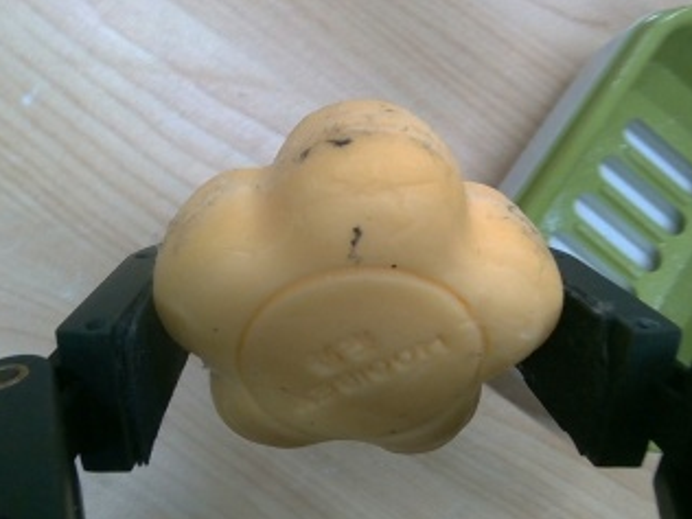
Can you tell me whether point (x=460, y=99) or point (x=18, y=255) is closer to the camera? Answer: Point (x=18, y=255).
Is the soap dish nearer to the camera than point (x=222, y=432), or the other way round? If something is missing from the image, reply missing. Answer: Point (x=222, y=432).
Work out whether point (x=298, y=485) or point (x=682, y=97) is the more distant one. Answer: Point (x=682, y=97).
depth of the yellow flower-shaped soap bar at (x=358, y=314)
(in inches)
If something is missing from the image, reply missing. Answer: 2.4 inches.
